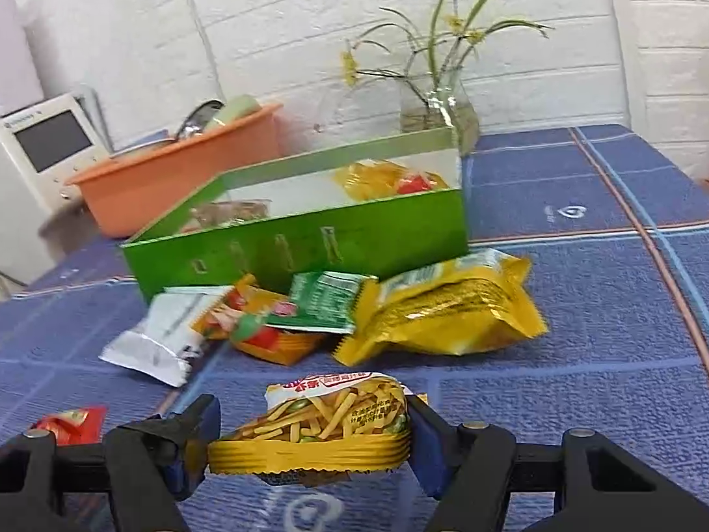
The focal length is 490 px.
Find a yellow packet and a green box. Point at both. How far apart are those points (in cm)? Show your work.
Yellow packet: pixel (461, 305), depth ~ 23.9 cm
Green box: pixel (316, 226), depth ~ 33.0 cm
Gap across the image ~ 8.8 cm
Depth gap = 33.0 - 23.9 = 9.1 cm
Total distance = sqrt(gap across the image**2 + depth gap**2) = sqrt(8.8**2 + 9.1**2) = 12.7 cm
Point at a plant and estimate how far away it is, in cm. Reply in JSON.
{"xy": [461, 35], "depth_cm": 52.2}
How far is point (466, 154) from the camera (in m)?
0.603
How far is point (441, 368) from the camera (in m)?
0.253
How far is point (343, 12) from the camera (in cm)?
66.5
